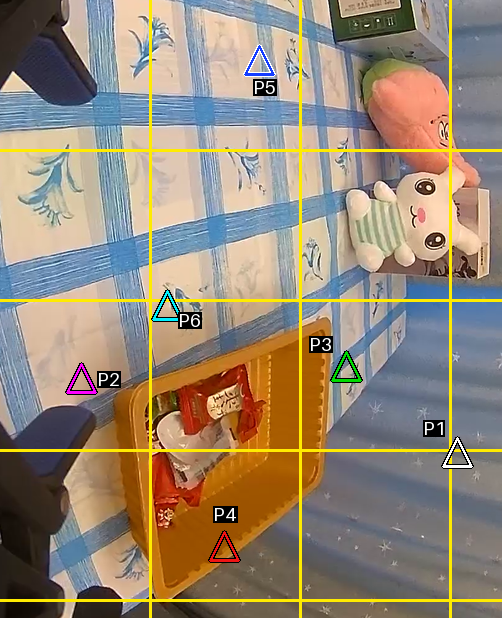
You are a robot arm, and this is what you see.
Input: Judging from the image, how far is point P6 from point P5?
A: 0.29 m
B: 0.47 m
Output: A
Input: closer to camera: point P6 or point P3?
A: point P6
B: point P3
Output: A
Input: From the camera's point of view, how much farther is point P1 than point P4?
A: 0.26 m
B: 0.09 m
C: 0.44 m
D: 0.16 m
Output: C
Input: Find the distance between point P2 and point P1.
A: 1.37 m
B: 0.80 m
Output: B
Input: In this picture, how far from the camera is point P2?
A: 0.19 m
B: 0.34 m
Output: B
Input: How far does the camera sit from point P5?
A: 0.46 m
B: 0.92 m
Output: A
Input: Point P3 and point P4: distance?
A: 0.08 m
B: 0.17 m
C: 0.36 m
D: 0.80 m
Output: C
